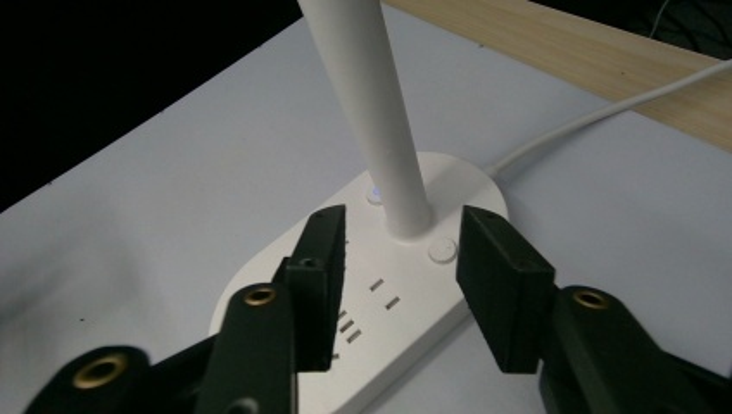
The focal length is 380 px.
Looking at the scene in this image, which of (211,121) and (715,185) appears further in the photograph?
(211,121)

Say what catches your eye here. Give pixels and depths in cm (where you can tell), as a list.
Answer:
- stem (380,111): 13.0 cm
- round button (442,250): 18.8 cm
- cord (596,118)

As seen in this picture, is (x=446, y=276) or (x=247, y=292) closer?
(x=247, y=292)

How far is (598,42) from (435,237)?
229 mm

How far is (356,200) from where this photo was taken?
222 millimetres

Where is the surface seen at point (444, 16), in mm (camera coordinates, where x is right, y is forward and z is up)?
(77, 358, 184)

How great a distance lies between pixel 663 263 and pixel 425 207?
0.123 m

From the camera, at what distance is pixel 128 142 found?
14.94 inches

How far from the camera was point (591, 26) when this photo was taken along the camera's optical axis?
30.6 centimetres

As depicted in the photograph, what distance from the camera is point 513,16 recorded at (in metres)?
0.337

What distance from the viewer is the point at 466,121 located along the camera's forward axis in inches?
10.69

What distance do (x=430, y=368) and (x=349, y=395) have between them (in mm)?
47

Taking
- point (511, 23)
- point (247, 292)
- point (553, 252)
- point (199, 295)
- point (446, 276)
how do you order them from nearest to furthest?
point (247, 292), point (446, 276), point (553, 252), point (199, 295), point (511, 23)

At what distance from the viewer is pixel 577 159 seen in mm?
231

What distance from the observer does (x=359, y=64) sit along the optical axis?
4.54 inches

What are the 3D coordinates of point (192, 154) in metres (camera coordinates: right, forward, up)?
(-0.157, 0.340, 0.049)

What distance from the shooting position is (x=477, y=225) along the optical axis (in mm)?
92

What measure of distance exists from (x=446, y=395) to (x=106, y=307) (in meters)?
0.244
